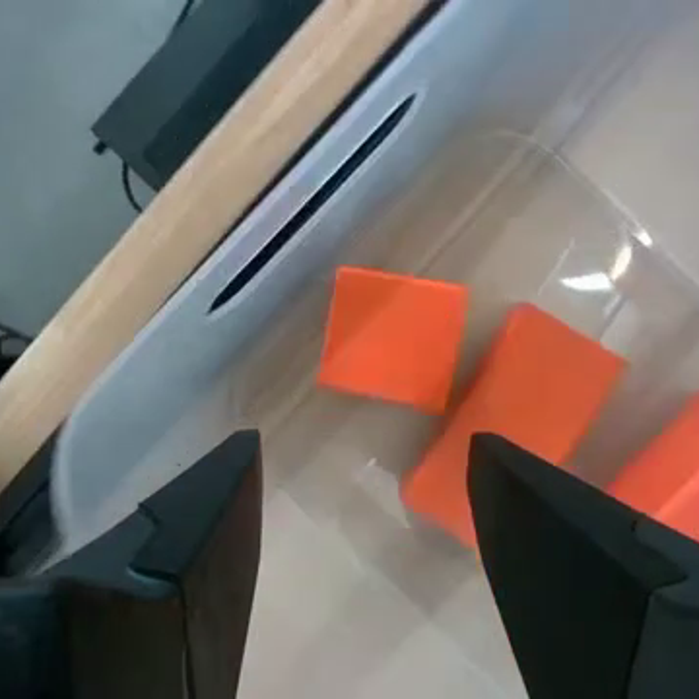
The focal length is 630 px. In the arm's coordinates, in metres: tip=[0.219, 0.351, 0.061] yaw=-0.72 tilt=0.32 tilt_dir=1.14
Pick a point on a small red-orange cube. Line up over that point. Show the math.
Small red-orange cube: at (395, 313)
Spot straight below the gripper: (384, 412)
Error right in the image ≈ 0.003 m
Error up in the image ≈ 0.027 m
Image right, in the arm's axes = (cos(yaw), sin(yaw)) = (cos(-0.72), sin(-0.72)) = (0.752, -0.659)
Image up, in the arm's axes = (-sin(yaw), cos(yaw)) = (0.659, 0.752)
Move = error right · image right + error up · image up = 0.003 · (0.752, -0.659) + 0.027 · (0.659, 0.752) = (0.020, 0.018) m
Target = tip + move = (0.219, 0.351) + (0.020, 0.018) = (0.239, 0.369) m
Distance to move = √(0.020² + 0.018²) = 0.027 m
Lined up already (within 0.02 m)? 0.027 ≥ 0.02, so no
